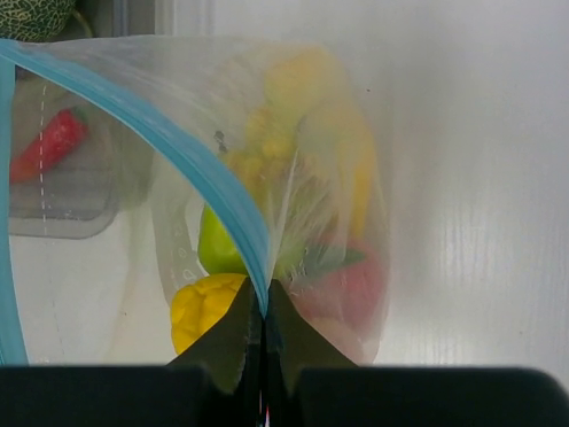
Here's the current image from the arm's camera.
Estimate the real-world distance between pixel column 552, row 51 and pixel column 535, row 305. Somewhere around 17.9 cm.
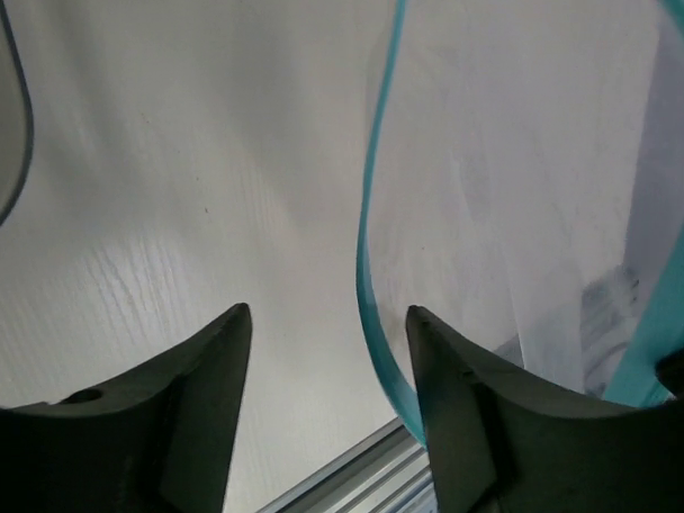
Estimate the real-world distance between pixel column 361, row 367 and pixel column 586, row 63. Somewhere around 36.2 cm.
